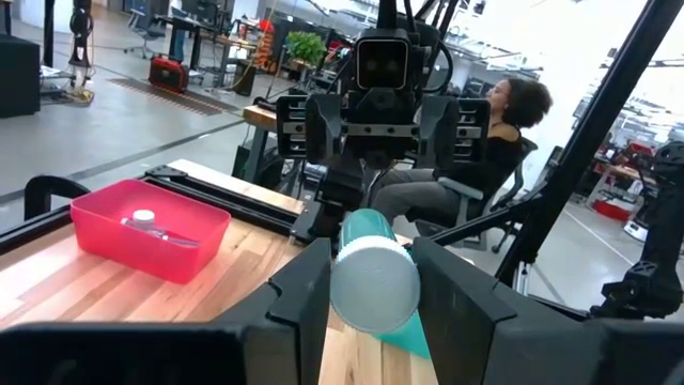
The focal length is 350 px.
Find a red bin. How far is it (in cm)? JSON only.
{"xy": [188, 219], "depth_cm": 57.1}
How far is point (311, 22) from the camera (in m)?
4.675
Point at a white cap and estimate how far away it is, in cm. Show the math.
Pixel: (374, 278)
Opposite edges: (375, 235), (375, 333)
Apparent size = 333 - 235 = 98 px
Actual size: about 2.7 cm
Distance from the camera = focal length * actual size / apparent size = 350 * 2.7 / 98 = 9.6 cm
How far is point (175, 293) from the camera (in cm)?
46.5
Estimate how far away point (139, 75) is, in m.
5.084
